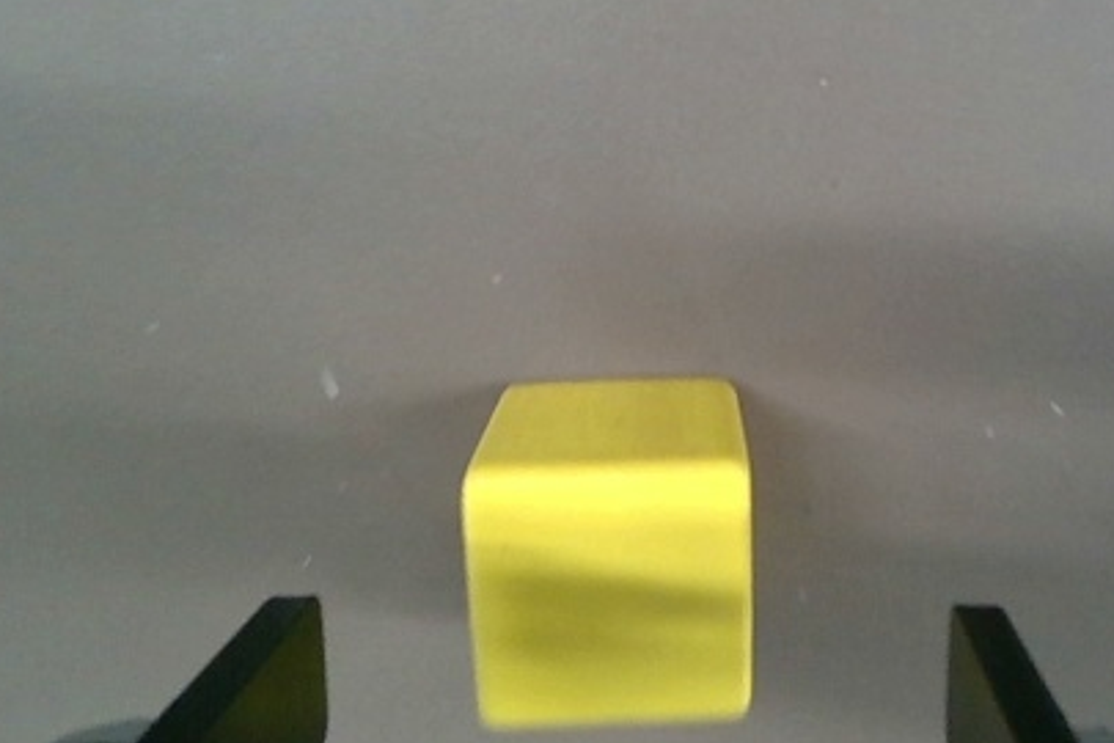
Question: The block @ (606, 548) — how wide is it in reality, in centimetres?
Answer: It measures about 4.9cm.

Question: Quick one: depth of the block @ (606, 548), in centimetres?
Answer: The depth is 18.2cm.

